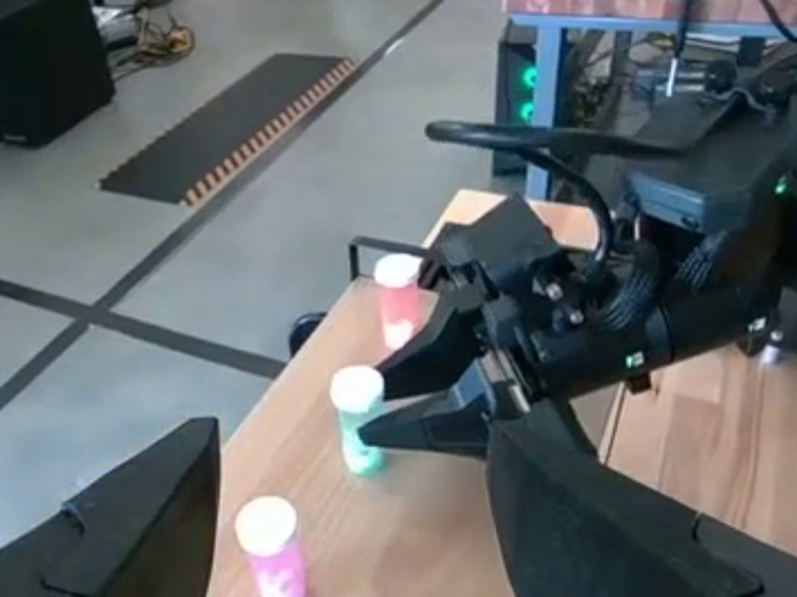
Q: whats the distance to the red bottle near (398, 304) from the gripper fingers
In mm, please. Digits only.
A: 362
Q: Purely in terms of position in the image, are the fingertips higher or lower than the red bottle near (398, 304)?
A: lower
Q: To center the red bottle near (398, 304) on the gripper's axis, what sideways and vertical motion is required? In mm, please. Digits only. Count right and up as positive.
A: 51, -88
